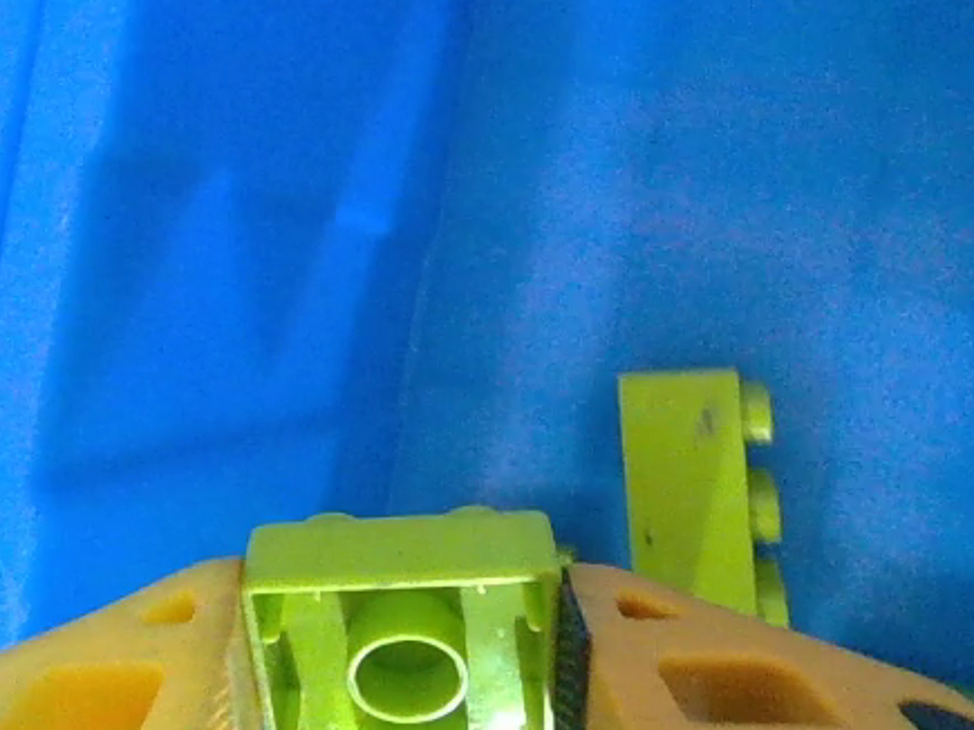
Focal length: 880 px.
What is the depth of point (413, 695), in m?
0.09
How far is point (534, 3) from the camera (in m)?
0.19
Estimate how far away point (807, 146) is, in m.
0.17
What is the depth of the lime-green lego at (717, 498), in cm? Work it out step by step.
Real span ~ 2.5 cm
Edges: (627, 505), (774, 494)
Span in the image = sqrt((774 - 627)**2 + (505 - 494)**2) = 147 px
Distance from the camera = focal length * real span / span in the image = 880 * 2.5 / 147 = 15.0 cm
